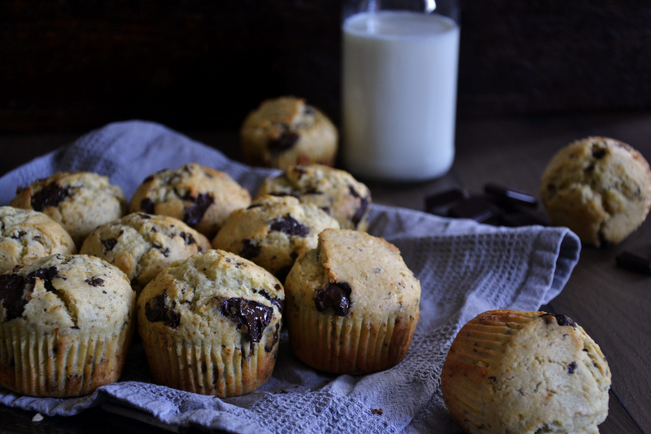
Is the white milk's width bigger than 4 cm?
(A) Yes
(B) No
(A)
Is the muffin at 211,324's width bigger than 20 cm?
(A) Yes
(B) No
(B)
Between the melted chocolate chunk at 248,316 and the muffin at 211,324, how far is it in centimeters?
1.7 cm
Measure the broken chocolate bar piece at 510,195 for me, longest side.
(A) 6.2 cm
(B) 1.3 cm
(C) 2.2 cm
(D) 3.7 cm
(D)
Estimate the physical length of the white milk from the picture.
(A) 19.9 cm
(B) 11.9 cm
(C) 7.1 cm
(B)
